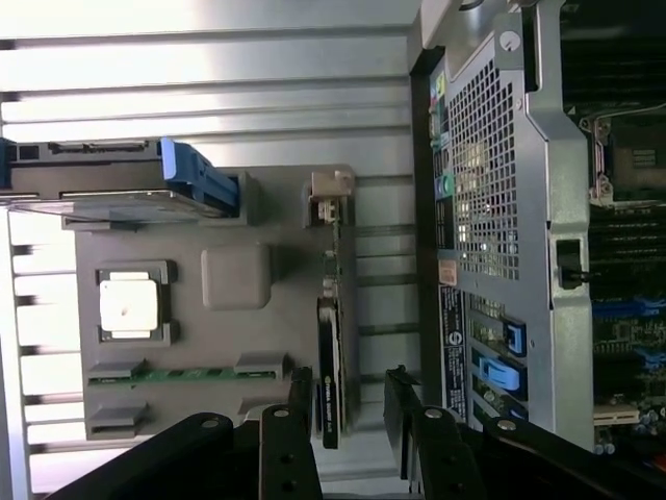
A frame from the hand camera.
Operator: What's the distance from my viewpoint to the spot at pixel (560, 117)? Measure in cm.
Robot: 17.3 cm.
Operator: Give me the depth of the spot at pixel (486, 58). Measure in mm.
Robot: 210 mm.
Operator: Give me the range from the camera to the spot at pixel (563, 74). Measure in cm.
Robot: 31.4 cm.
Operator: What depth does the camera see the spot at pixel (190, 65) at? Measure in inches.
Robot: 12.7 in.
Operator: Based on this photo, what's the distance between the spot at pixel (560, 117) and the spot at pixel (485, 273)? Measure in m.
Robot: 0.090 m.
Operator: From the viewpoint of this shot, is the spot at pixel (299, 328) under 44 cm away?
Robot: Yep.
